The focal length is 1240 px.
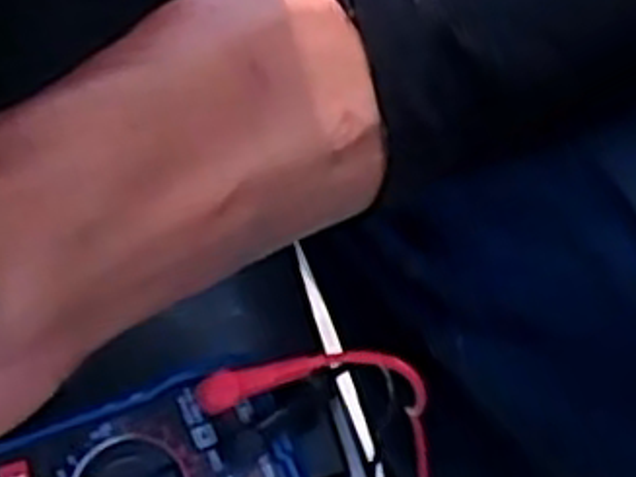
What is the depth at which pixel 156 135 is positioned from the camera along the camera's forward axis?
0.263 m

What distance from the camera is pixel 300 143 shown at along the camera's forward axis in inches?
11.16

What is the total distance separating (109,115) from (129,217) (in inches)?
0.83

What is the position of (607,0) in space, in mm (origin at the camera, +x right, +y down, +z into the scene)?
(73, -60, 313)

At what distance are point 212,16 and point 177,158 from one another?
1.37 inches

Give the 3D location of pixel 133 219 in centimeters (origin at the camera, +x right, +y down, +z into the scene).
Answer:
(-3.8, -0.4, 26.0)

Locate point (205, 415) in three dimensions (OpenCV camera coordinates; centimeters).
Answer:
(-3.5, 5.5, 38.8)

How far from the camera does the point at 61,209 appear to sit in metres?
0.249

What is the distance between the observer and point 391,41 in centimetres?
29.0

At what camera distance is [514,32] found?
30.2 centimetres

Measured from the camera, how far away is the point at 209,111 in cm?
26.9

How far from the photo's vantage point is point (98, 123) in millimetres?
256

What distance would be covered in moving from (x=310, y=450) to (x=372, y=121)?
0.175 metres

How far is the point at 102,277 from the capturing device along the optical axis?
257 mm

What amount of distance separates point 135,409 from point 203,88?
14.7cm

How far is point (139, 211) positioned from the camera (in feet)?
0.856

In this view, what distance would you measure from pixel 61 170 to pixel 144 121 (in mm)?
22
